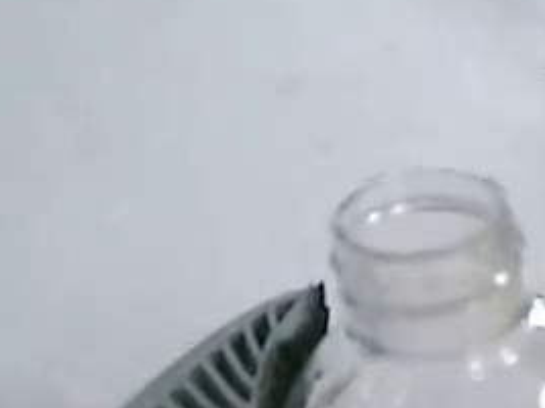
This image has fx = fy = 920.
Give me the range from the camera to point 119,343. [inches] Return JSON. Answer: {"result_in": 12.0}
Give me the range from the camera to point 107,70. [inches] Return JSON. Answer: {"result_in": 16.8}
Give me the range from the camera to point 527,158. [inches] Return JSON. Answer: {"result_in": 14.1}
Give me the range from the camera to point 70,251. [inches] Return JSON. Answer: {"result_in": 13.4}
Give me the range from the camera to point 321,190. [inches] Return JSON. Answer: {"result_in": 13.9}
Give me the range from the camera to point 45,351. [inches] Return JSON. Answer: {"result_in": 12.0}
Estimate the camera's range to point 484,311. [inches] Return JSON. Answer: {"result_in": 4.2}
